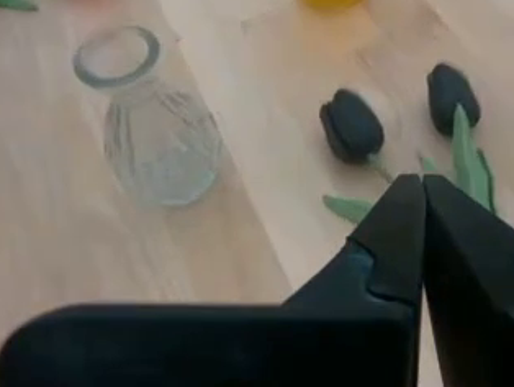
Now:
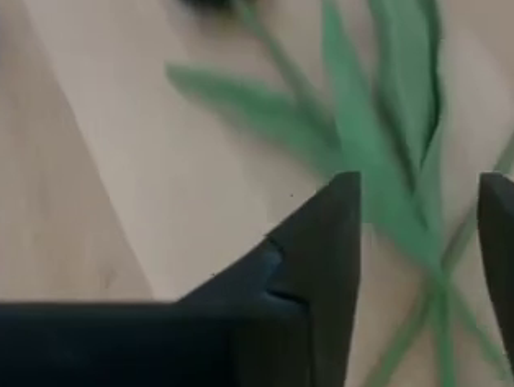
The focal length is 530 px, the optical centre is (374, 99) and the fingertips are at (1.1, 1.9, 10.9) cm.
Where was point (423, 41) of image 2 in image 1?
[485, 186]
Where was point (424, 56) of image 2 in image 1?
[486, 195]
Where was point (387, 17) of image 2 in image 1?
[465, 171]
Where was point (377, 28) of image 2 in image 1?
[457, 178]
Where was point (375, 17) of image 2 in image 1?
[458, 170]
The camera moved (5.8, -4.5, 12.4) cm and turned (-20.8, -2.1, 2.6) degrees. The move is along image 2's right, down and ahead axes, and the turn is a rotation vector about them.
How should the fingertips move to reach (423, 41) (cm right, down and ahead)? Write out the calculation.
Match in image 1: (485, 186)
Lens distortion: small
Without the rotation = (485, 186) rotated by (20.8, 2.1, -2.6) degrees = (506, -14)
Parallax in x = 506 - 423 = 83 px
Pixels from centre = 506 - 374 = 132 px
Depth = (focal length * move right - pixels from centre * move ahead) / parallax = (530 * 5.8 - 132 * 12.4) / 83 = (3074 - 1636.8) / 83 = 1437.2 / 83 = 17.3 cm
Right of the camera = (x - centre x) * depth / focal length = (423 - 374) * 17.3 / 530 = 1.6 cm
Down from the camera = (y - centre y) * depth / focal length = (41 - 99) * 17.3 / 530 = -1.9 cm
From the fingertips = (right, down, depth) - fingertips = (1.6, -1.9, 17.3) - (1.1, 1.9, 10.9) = (0.5, -3.8, 6.4) cm
Between the fingers? no
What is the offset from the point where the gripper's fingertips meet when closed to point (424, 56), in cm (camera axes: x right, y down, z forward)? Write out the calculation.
Match in image 1: (486, 195)
Lens distortion: small
Without the rotation = (486, 195) rotated by (20.8, 2.1, -2.6) degrees = (507, -5)
Parallax in x = 507 - 424 = 83 px
Pixels from centre = 507 - 374 = 133 px
Depth = (focal length * move right - pixels from centre * move ahead) / parallax = (530 * 5.8 - 133 * 12.4) / 83 = (3074 - 1649.2) / 83 = 1424.8 / 83 = 17.2 cm
Right of the camera = (x - centre x) * depth / focal length = (424 - 374) * 17.2 / 530 = 1.6 cm
Down from the camera = (y - centre y) * depth / focal length = (56 - 99) * 17.2 / 530 = -1.4 cm
From the fingertips = (right, down, depth) - fingertips = (1.6, -1.4, 17.2) - (1.1, 1.9, 10.9) = (0.5, -3.3, 6.3) cm
Between the fingers? no
